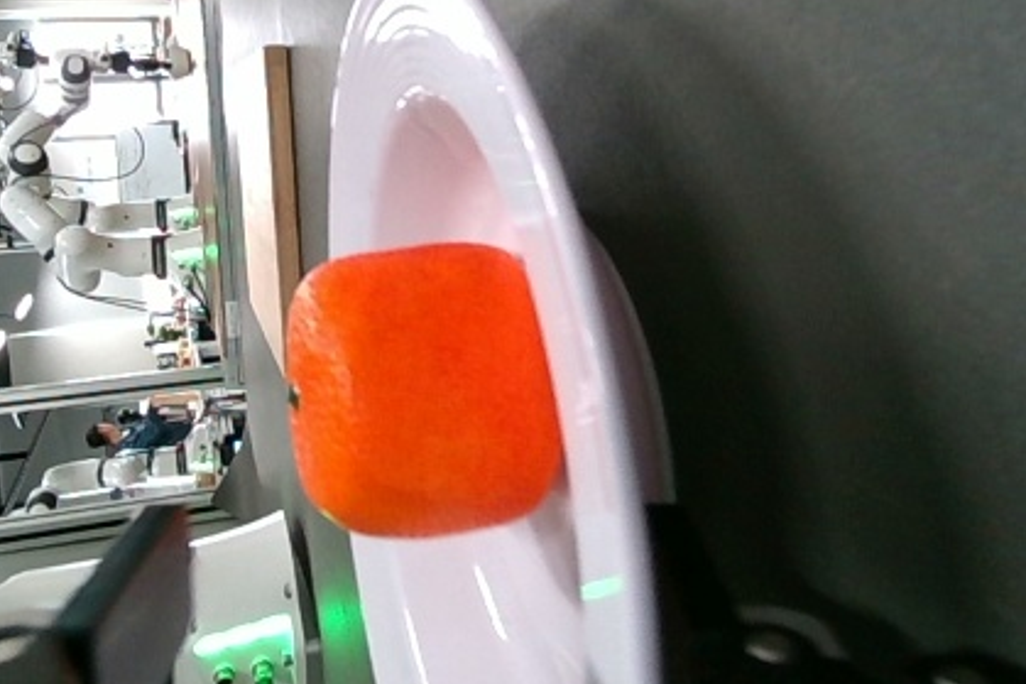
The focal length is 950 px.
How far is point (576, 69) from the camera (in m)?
0.199
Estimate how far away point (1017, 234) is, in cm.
9.7
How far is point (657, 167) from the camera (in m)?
0.169
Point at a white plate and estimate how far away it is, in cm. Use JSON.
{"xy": [515, 653], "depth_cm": 21.8}
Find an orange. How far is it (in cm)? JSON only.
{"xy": [424, 403], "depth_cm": 16.5}
